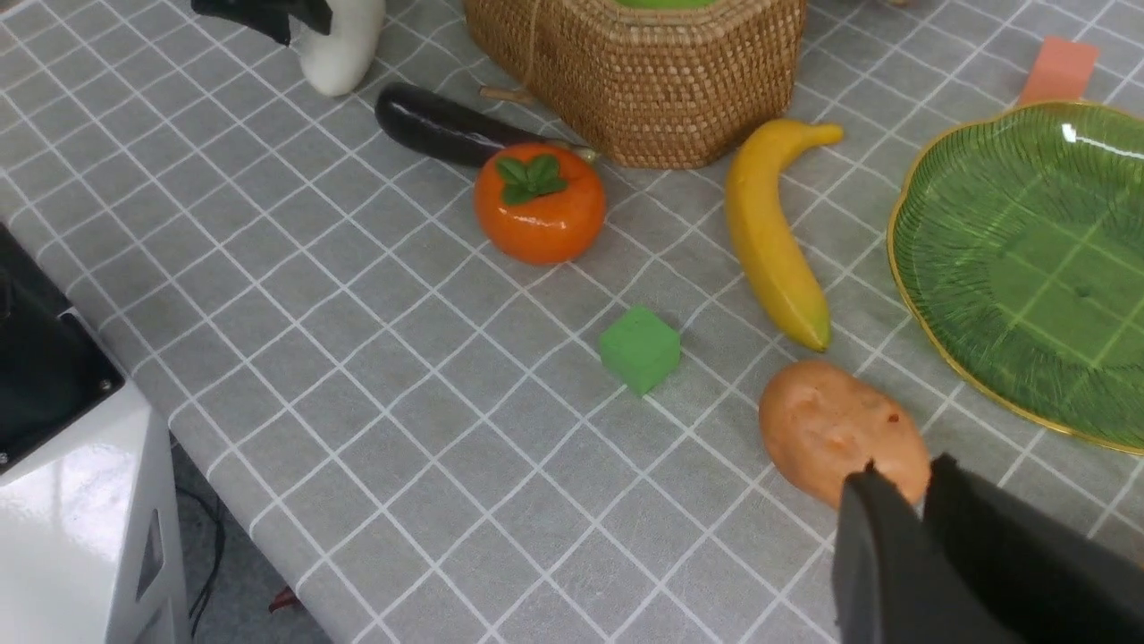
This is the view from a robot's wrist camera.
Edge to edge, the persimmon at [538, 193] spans 8 cm.
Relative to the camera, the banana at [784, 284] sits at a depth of 49 cm.
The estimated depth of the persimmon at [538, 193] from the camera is 51 cm.
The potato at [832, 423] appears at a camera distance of 41 cm.
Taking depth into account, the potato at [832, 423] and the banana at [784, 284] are 11 cm apart.
